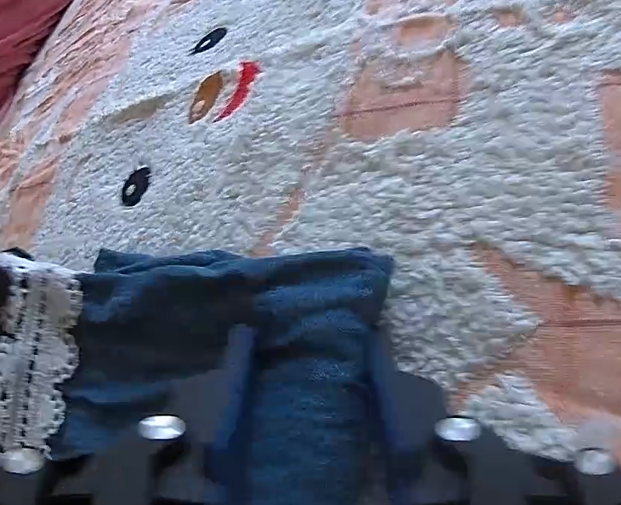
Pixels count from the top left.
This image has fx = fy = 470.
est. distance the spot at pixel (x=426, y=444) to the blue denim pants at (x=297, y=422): 0.040 m
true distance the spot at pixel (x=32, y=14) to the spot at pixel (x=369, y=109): 0.805 m
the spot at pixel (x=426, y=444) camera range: 0.077 m
